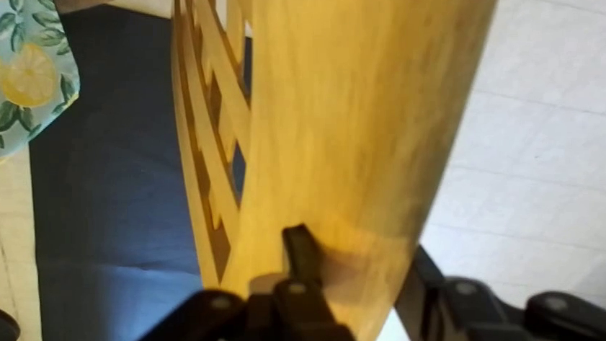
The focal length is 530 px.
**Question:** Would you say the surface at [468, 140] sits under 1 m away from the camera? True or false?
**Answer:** false

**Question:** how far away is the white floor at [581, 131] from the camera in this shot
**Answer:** From the viewpoint of this photo, the white floor at [581, 131] is 1.40 m away.

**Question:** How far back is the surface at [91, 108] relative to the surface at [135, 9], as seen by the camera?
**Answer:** Depth-wise, the surface at [91, 108] exceeds the surface at [135, 9] by 0.17 m.

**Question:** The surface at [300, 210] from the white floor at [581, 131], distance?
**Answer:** The surface at [300, 210] and the white floor at [581, 131] are 1.42 m apart.

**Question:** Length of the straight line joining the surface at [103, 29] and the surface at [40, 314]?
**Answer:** The surface at [103, 29] and the surface at [40, 314] are 1.27 m apart.

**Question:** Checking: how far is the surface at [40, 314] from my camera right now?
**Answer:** In camera coordinates, the surface at [40, 314] has a depth of 1.90 m.

